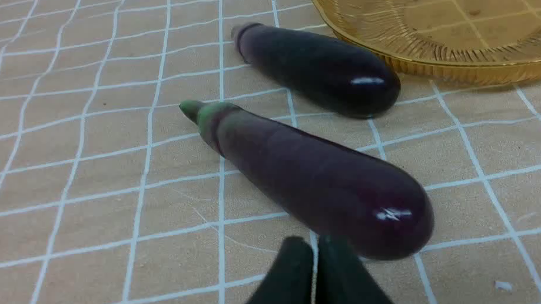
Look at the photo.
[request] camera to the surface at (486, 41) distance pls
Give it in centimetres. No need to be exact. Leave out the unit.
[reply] 38
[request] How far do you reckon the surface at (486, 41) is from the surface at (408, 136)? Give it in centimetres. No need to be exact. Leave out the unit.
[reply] 12
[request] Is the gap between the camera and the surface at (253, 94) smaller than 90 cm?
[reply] yes
